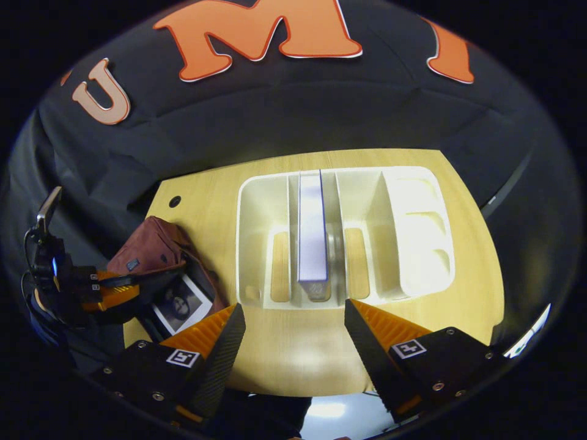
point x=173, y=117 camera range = 0.357 m
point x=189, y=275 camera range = 0.394 m
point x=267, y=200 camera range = 0.369 m
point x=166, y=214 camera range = 0.584 m
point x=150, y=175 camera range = 0.628 m
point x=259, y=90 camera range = 0.313 m
